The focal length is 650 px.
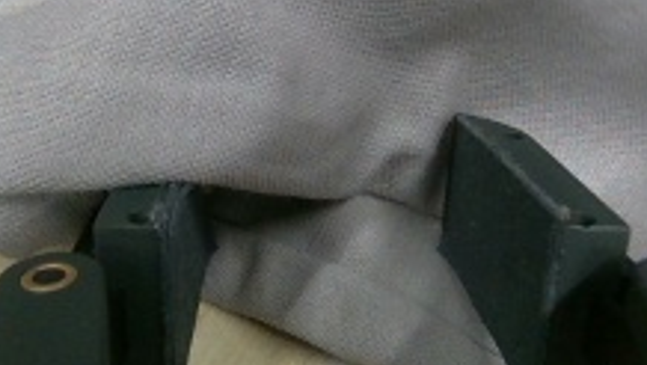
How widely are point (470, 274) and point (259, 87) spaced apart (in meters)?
0.039

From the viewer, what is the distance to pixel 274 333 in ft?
0.312

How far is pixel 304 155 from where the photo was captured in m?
0.093

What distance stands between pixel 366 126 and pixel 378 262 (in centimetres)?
2.0

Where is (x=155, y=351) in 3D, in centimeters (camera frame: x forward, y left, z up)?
(7.4, 1.9, -1.9)

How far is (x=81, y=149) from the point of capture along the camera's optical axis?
80 millimetres

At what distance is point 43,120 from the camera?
7.8 centimetres

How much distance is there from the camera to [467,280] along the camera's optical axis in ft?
0.306

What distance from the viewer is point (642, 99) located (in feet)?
0.329

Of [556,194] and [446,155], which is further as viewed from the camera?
[446,155]

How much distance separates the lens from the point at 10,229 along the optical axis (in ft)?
0.275

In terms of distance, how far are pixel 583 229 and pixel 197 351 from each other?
0.062 meters

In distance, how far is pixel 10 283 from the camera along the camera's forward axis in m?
0.065

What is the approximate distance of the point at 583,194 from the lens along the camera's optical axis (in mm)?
78

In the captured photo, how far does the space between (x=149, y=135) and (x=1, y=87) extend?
0.065ft

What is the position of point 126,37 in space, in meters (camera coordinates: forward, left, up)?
(0.081, 0.026, 0.019)

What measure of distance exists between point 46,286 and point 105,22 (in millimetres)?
35

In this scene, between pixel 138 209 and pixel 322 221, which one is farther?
pixel 322 221

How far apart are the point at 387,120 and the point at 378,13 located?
0.016m

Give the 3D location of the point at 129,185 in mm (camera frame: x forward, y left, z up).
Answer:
(82, 25, 0)

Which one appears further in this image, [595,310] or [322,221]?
[322,221]
